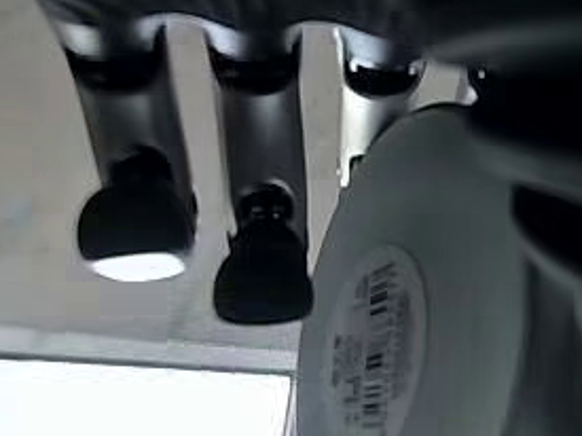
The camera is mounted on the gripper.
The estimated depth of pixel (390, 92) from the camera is 5in.
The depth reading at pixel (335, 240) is 5in.
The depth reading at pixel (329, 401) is 5in.
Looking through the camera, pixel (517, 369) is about 3in away.
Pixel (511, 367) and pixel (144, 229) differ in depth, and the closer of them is pixel (511, 367).
